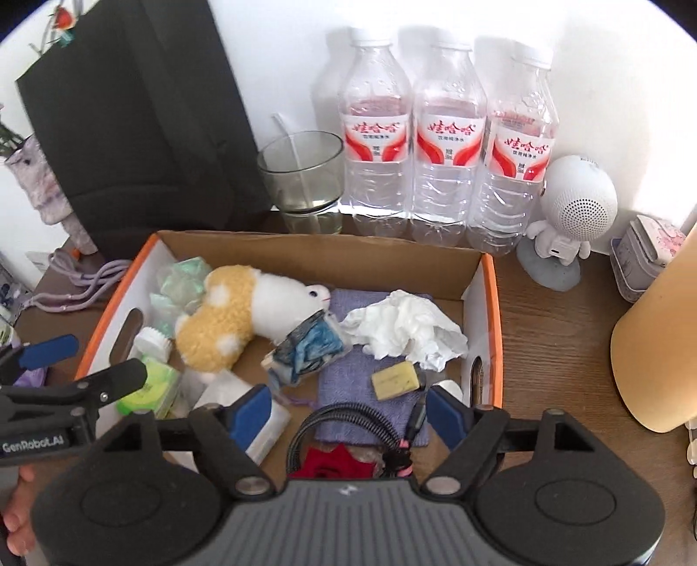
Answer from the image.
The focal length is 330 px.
- the box located at 458,277 / the purple cloth located at 344,382 distance: 127 mm
- the tissue located at 405,325 overall length: 96 mm
- d(the plush toy located at 245,301, the tissue located at 405,325): 127 mm
